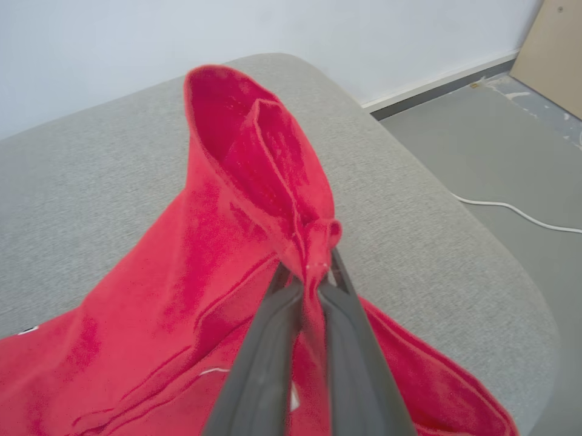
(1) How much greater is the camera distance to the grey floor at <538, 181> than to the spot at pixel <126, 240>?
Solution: 16.3 in
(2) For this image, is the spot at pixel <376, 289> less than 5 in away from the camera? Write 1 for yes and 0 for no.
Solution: 0
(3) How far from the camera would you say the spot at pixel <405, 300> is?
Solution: 8.1 in
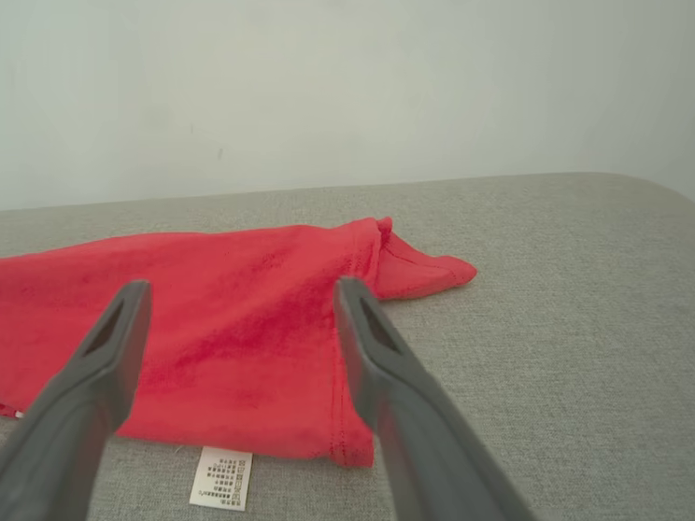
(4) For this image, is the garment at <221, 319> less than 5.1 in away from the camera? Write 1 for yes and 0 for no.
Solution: 0
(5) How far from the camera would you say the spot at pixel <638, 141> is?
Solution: 26.0 in
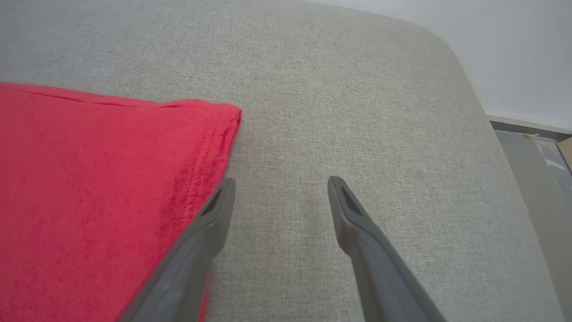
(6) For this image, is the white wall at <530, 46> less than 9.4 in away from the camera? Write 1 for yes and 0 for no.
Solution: 0
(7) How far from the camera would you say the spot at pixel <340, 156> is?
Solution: 7.1 in
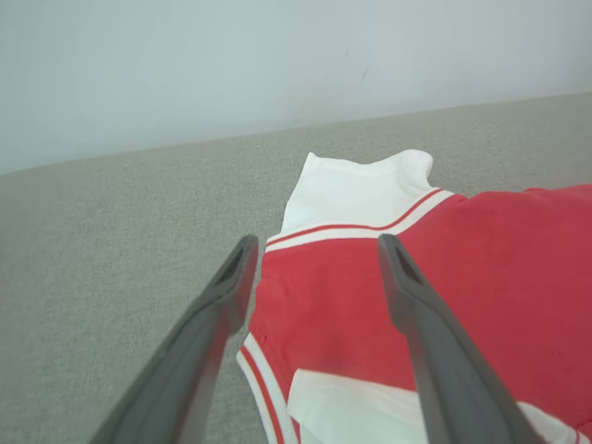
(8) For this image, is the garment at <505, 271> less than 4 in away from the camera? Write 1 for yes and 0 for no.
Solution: 0
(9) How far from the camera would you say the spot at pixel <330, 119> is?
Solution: 21.3 in
